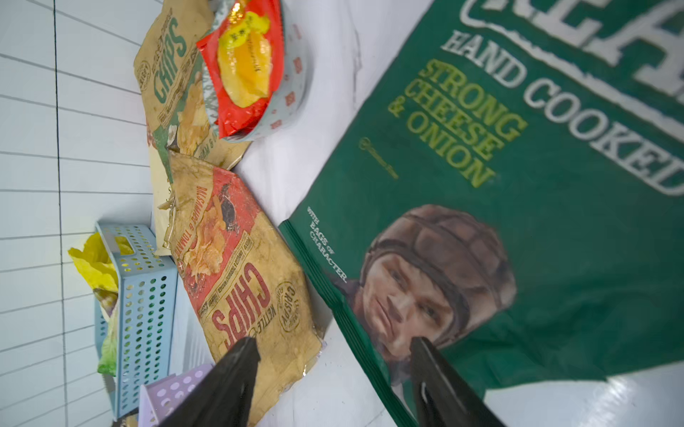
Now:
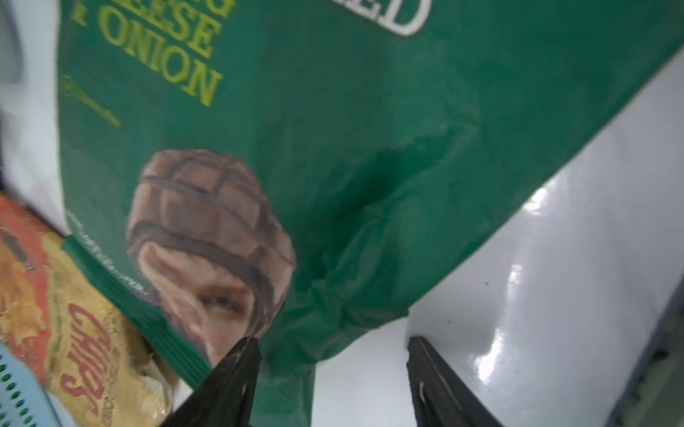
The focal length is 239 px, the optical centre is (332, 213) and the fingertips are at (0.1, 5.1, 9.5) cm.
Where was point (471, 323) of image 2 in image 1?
out of view
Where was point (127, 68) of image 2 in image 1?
[417, 147]
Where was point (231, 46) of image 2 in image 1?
[509, 158]
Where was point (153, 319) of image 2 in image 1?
[334, 300]
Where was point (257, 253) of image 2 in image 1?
[474, 289]
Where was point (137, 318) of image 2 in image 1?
[324, 295]
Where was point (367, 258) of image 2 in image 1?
[584, 327]
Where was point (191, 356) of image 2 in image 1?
[358, 337]
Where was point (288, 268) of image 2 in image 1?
[492, 308]
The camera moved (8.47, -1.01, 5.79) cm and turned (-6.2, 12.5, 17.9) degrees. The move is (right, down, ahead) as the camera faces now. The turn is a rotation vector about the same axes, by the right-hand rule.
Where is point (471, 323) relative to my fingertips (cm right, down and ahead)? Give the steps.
In image 1: out of view, so can't triangulate
Depth by eye ~ 8.4 cm
Right of the camera ~ 4.9 cm
Down from the camera ~ 3.6 cm
From the fingertips = (right, down, depth) - fingertips = (4.9, 3.6, 8.4) - (0.1, 5.1, 9.5) = (4.8, -1.5, -1.1) cm
Is that point where the fingertips would close? no
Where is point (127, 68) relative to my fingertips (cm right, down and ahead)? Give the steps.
In image 1: (417, 147)
Lens distortion: small
Without the rotation = (417, 147) rotated by (6.2, -12.5, -17.9) degrees = (337, 107)
Parallax in x = 337 - 127 = 210 px
Pixels from centre = 337 - 332 = 5 px
Depth = (focal length * move right - pixels from centre * move ahead) / parallax = (239 * 8.47 - 5 * 5.79) / 210 = (2024.33 - 28.95) / 210 = 1995.38 / 210 = 9.5 cm
Right of the camera ~ -8.1 cm
Down from the camera ~ -5.4 cm
From the fingertips = (right, down, depth) - fingertips = (-8.1, -5.4, 9.5) - (0.1, 5.1, 9.5) = (-8.2, -10.5, 0.0) cm
Is that point where the fingertips would close? no
